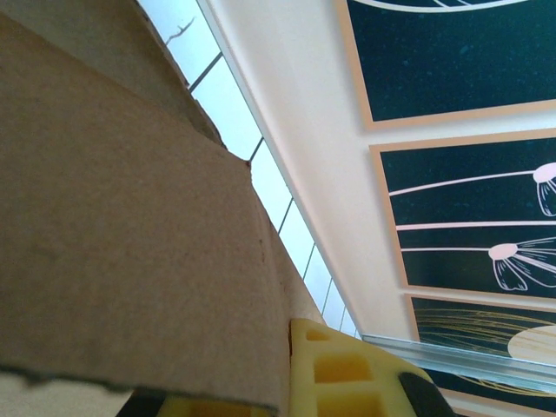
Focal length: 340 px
In terms of distance to the camera, between pixel [211, 28] and pixel [373, 136] the larger belongs to pixel [373, 136].
In terms of distance to the camera, between pixel [428, 334] and pixel [417, 270] the larger belongs to pixel [428, 334].
In terms of distance to the camera, between pixel [523, 400] and pixel [278, 131] the larger belongs to pixel [523, 400].
Relative to the camera, pixel [486, 128] sits at a depth of 13.4 in.
The direct distance between pixel [373, 136] and pixel [278, 131] works out to 4.4 in.
The distance of pixel [417, 270] from pixel [211, 28] is about 18.4 in.
